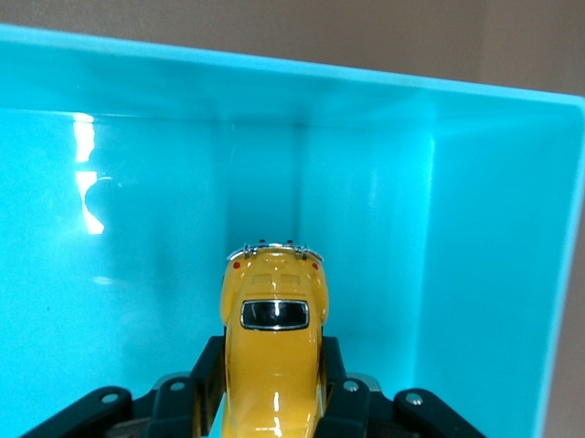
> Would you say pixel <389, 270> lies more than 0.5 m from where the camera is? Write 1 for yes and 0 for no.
0
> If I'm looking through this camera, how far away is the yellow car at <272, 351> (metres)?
0.128 m
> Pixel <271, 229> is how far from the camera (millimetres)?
229 mm
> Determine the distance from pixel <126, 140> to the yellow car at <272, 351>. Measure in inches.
5.4 in
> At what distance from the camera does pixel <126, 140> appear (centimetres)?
18.8 cm
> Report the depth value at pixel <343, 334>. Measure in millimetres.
264 mm
